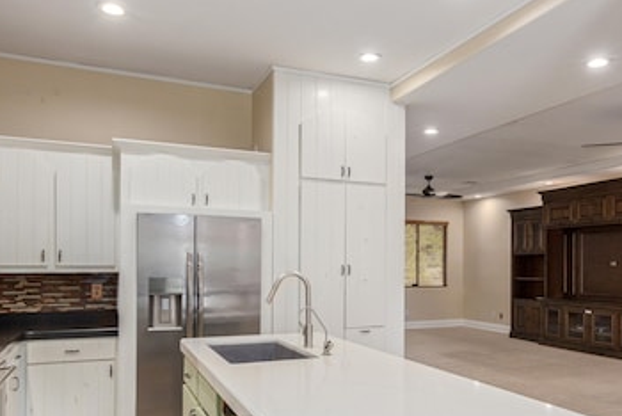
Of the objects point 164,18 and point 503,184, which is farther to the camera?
point 503,184

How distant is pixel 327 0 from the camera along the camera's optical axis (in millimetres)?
3253

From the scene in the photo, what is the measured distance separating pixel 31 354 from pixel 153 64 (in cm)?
233

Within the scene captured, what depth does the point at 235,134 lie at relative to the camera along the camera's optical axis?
4878mm

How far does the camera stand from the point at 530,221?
8.97 metres

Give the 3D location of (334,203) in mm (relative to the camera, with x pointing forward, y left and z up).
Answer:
(4376, -213, 22)

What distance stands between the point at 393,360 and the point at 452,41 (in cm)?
237

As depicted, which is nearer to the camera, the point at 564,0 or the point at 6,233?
the point at 564,0

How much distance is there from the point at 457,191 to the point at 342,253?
21.5 feet

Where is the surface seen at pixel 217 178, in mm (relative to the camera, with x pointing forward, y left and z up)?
(4278, 718, 212)

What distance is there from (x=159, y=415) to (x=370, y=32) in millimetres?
3025

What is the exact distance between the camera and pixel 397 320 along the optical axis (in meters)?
4.46

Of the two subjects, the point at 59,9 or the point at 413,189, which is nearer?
the point at 59,9

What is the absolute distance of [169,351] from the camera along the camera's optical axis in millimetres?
3776

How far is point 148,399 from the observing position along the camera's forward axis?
3710 mm

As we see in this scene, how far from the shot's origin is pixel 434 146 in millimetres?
6449

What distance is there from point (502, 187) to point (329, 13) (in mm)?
7039

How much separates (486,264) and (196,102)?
7443 millimetres

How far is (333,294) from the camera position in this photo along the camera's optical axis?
4271 millimetres

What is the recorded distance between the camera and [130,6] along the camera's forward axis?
11.2 feet

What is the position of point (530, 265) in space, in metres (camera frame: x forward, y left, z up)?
(9.26, -4.03, -1.07)

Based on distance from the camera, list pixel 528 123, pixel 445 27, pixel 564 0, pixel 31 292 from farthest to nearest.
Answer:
pixel 528 123 → pixel 31 292 → pixel 445 27 → pixel 564 0

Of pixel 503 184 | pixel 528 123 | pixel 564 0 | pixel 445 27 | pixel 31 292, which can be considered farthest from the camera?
pixel 503 184
